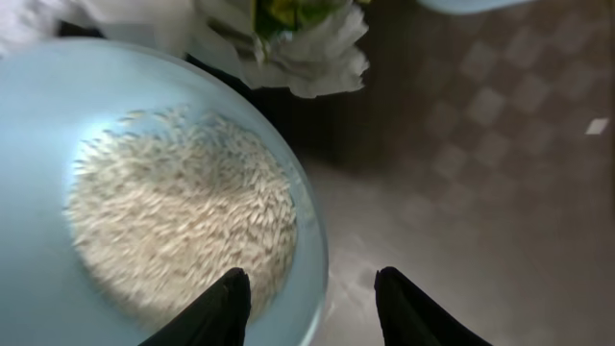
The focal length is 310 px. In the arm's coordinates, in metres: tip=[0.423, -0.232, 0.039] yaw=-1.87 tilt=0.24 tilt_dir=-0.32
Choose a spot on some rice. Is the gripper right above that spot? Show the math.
Rice: at (180, 210)
Spot straight below the gripper: (306, 261)
Gap right in the picture ≈ -0.049 m
Gap up in the picture ≈ 0.014 m
Picture right, in the arm's axes = (cos(yaw), sin(yaw)) = (cos(-1.87), sin(-1.87)) = (-0.295, -0.956)
Picture up, in the arm's axes = (-sin(yaw), cos(yaw)) = (0.956, -0.295)
Move = gap right × picture right + gap up × picture up = -0.049 × (-0.295, -0.956) + 0.014 × (0.956, -0.295) = (0.028, 0.043) m
Goal = tip + move = (0.423, -0.232) + (0.028, 0.043) = (0.451, -0.189) m
Distance to move = √(0.028² + 0.043²) = 0.051 m
Lined up (within 0.02 m)? 0.051 ≥ 0.02, so no
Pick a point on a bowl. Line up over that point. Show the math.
Bowl: at (75, 82)
Spot straight below the gripper: (306, 261)
Gap right in the picture ≈ -0.071 m
Gap up in the picture ≈ 0.060 m
Picture right, in the arm's axes = (cos(yaw), sin(yaw)) = (cos(-1.87), sin(-1.87)) = (-0.295, -0.956)
Picture up, in the arm's axes = (-sin(yaw), cos(yaw)) = (0.956, -0.295)
Move = gap right × picture right + gap up × picture up = -0.071 × (-0.295, -0.956) + 0.060 × (0.956, -0.295) = (0.078, 0.050) m
Goal = tip + move = (0.423, -0.232) + (0.078, 0.050) = (0.501, -0.182) m
Distance to move = √(0.078² + 0.050²) = 0.093 m
Lined up before the move (within 0.02 m)? 0.093 ≥ 0.02, so no
